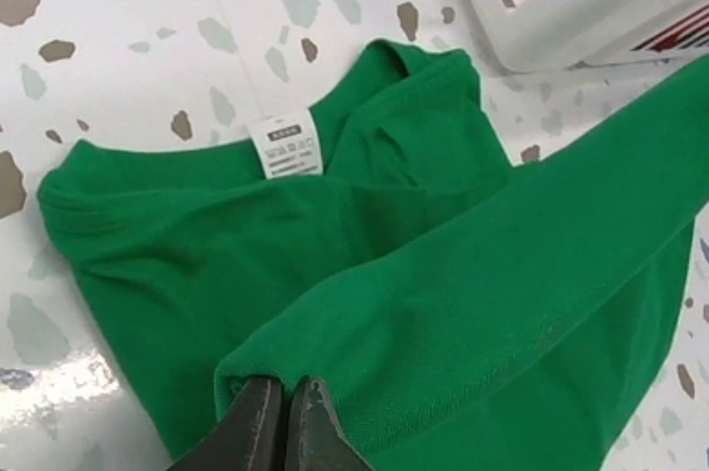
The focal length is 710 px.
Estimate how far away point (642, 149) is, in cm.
21.2
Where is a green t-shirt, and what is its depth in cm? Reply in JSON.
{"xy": [479, 303], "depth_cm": 17.4}
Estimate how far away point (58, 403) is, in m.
0.222
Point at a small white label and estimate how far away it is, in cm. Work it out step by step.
Pixel: (285, 140)
Endpoints: (280, 117), (294, 175)
Size in pixels = √((294 - 280)² + (175 - 117)²) = 60 px
True size ≈ 2.4 cm
Distance = focal length · true size / size in pixels = 710 · 2.4 / 60 = 28.4 cm
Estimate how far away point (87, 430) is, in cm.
22.4
